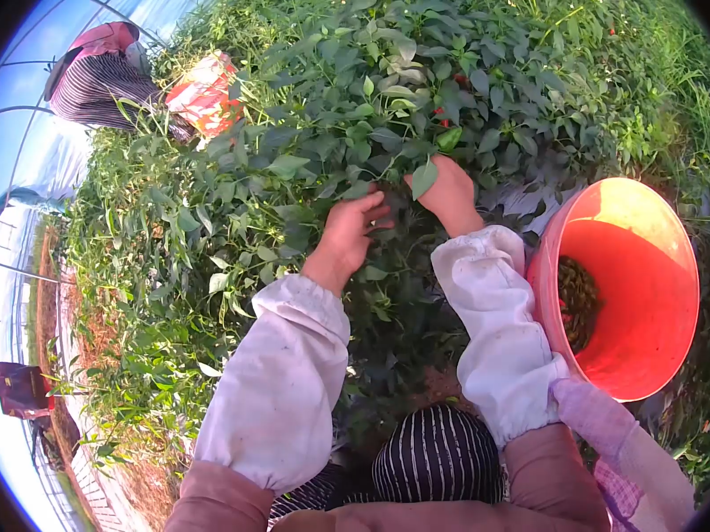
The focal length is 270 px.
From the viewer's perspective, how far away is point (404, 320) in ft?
1.306

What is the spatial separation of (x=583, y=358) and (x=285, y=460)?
2.003ft

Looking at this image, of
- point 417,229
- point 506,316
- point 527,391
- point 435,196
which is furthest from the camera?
point 417,229

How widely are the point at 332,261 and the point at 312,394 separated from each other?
0.536ft

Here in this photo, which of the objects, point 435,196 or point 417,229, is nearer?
point 435,196

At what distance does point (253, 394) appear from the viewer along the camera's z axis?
9.15 inches

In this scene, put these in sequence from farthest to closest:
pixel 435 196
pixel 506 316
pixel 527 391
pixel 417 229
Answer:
1. pixel 417 229
2. pixel 435 196
3. pixel 506 316
4. pixel 527 391

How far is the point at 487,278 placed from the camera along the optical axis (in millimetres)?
282

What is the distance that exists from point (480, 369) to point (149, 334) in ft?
1.692

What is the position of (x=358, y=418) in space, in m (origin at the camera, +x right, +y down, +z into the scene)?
(0.007, 0.337, 0.536)

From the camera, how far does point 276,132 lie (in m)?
0.324

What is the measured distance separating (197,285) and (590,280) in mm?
931

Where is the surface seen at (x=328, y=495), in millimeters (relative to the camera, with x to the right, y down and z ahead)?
(-52, 422, 367)

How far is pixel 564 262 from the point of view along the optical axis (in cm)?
51.4

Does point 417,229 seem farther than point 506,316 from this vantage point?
Yes

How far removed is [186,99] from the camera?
71.5cm

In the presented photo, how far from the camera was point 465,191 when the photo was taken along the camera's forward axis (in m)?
0.331

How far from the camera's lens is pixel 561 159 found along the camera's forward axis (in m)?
0.440

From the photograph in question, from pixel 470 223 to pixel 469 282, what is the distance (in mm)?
80

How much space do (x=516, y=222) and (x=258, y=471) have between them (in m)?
0.649

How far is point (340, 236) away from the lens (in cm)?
34.7

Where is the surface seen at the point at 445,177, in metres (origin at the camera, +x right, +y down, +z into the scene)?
(0.118, -0.116, 0.328)
